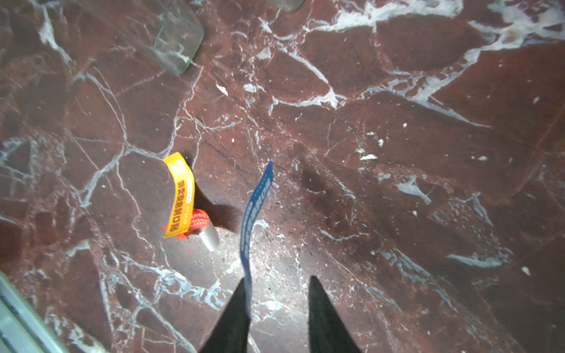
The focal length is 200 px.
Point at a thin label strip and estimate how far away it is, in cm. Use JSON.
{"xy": [181, 214], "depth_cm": 17.1}
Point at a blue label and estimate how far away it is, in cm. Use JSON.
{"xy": [262, 189], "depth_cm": 17.4}
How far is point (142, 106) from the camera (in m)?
0.208
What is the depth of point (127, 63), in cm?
21.5
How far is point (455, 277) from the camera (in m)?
0.144
